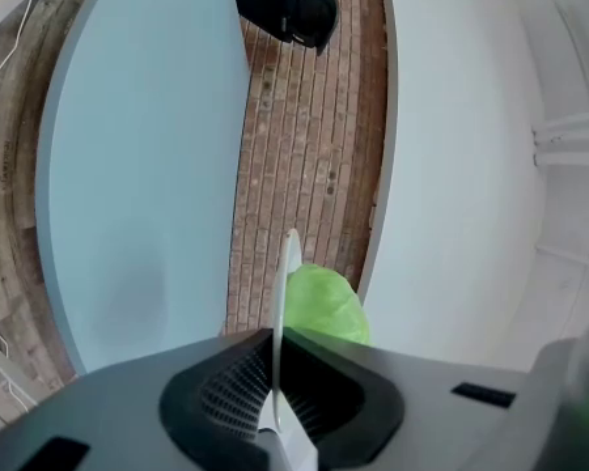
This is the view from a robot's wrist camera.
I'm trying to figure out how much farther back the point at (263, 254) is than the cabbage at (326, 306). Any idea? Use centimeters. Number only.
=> 79.5
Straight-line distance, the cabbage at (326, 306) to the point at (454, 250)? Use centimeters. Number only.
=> 114.1
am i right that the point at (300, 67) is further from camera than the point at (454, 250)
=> no
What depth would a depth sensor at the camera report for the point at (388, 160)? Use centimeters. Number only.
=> 81.0
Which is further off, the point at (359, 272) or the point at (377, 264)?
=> point at (359, 272)
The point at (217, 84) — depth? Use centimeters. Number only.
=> 40.3
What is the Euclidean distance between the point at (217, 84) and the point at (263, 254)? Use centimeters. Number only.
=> 70.1
